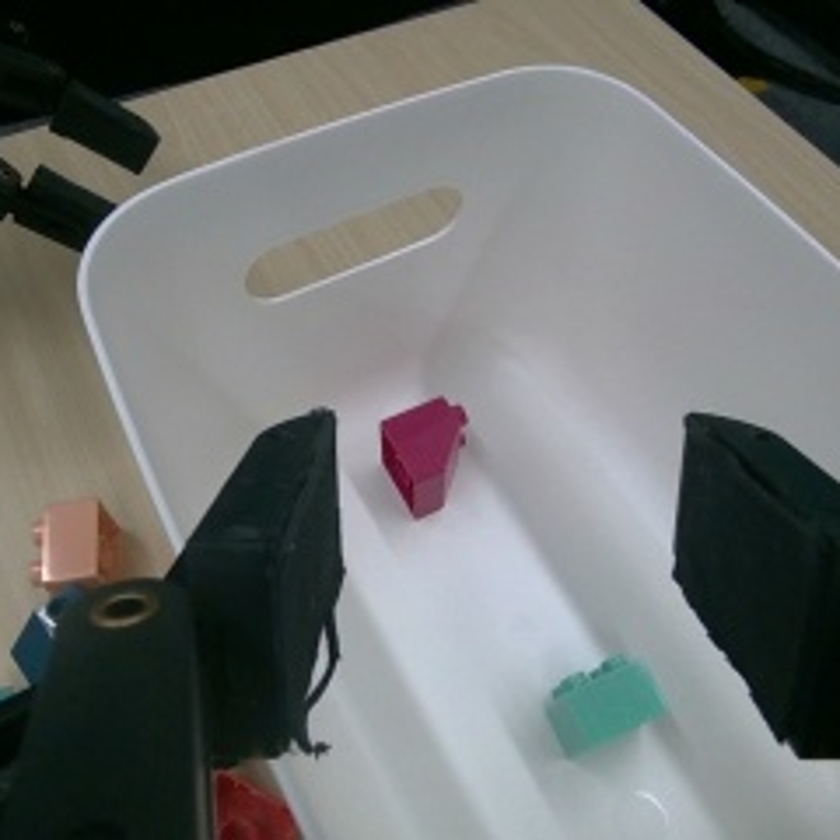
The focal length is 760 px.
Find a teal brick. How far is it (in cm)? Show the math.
Pixel: (607, 701)
Edges: (554, 727), (653, 682)
Size in pixels = sqrt((653 - 554)^2 + (727 - 682)^2) = 109 px
Real size ≈ 3.7 cm
Depth = focal length * real size / size in pixels = 760 * 3.7 / 109 = 25.8 cm
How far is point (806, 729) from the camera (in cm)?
7.4
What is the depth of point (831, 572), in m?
0.069
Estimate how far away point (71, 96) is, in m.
0.312
